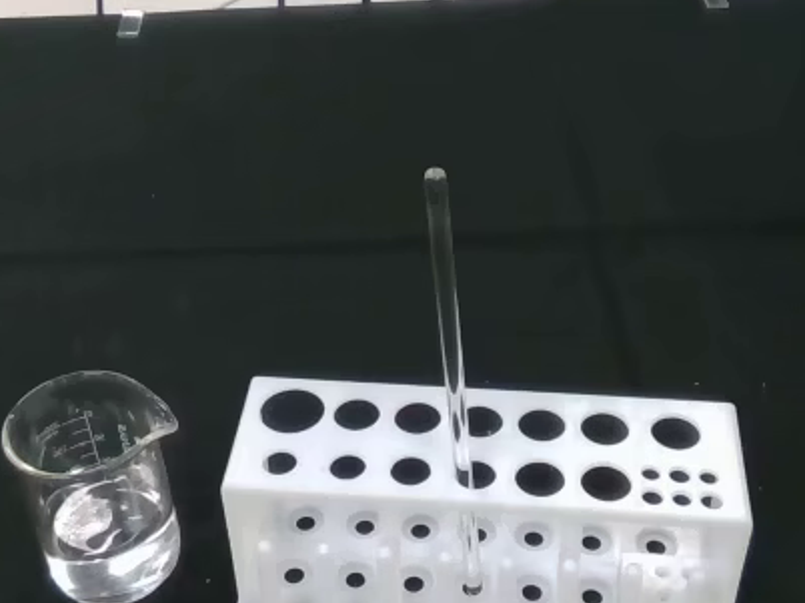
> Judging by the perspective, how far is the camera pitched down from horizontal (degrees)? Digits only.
41
